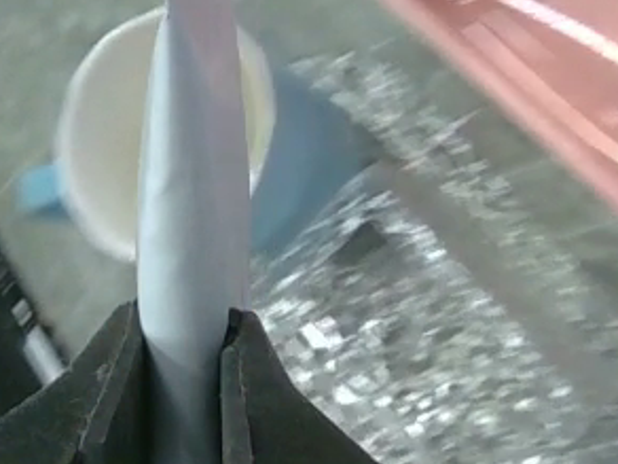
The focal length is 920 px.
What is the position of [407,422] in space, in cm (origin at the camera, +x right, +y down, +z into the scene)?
(3.7, 7.4, 36.4)

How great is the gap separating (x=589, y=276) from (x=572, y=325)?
0.019 m

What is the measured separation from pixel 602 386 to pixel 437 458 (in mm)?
67

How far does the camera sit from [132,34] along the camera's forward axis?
30.4 centimetres

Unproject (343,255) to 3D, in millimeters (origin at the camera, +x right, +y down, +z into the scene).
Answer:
(11, 8, 305)

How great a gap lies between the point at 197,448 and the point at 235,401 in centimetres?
3.0

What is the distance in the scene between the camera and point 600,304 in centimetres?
34.7

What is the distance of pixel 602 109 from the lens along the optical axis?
35.1 centimetres

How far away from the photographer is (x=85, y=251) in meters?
0.446

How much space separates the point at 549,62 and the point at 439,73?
0.043 m

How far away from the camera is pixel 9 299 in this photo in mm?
462

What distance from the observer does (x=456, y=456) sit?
359 millimetres

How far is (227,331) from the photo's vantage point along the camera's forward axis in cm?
12.8

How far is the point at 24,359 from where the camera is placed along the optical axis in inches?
17.89

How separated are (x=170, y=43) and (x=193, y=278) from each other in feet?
0.115

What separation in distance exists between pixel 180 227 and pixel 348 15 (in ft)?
0.960

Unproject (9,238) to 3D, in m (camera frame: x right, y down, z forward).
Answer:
(-0.157, 0.003, 0.467)

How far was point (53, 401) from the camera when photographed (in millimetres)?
100
